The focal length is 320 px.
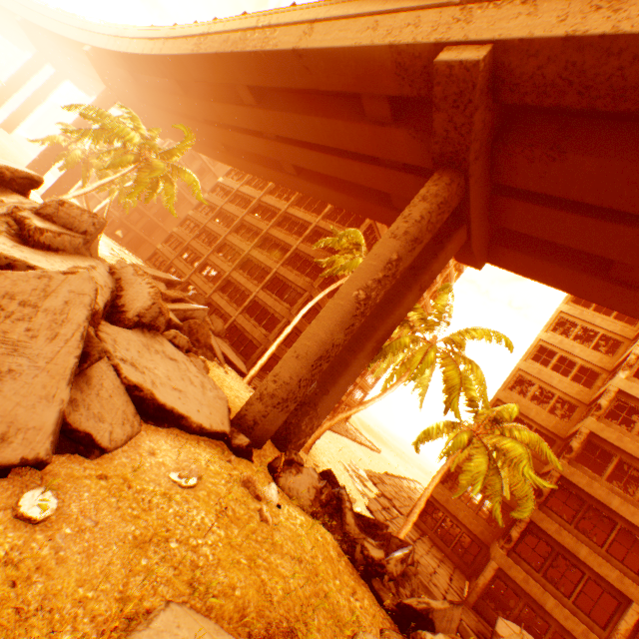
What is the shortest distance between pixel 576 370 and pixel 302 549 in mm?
25754

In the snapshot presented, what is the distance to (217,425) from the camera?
990cm

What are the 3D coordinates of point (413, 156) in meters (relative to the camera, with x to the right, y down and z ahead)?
(4.72, -8.17, 15.99)

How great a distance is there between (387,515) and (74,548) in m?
20.3

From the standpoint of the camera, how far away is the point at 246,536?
648cm

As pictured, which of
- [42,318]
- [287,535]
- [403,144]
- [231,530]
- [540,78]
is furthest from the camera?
[403,144]

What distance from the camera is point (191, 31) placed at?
2383 cm

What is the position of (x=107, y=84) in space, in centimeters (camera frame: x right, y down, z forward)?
(-2523, -2797, 3800)

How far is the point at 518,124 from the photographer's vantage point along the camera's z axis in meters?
12.3

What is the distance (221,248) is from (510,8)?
31.5 m

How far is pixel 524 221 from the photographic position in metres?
14.6

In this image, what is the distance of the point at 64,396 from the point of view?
511 centimetres

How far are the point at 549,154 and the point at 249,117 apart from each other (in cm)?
2091

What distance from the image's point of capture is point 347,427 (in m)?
44.0

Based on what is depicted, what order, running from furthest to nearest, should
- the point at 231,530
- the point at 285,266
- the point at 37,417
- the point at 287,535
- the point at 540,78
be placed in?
the point at 285,266
the point at 540,78
the point at 287,535
the point at 231,530
the point at 37,417

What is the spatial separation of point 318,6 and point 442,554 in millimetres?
33076

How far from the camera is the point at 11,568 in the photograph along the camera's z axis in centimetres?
371

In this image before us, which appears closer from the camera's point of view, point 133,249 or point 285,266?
point 285,266

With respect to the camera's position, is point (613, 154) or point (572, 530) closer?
point (613, 154)

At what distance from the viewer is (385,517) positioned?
19719 millimetres

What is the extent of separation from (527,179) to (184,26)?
2886 centimetres

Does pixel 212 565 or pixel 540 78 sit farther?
pixel 540 78

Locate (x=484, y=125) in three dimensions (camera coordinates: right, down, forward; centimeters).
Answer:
(604, -710, 1169)
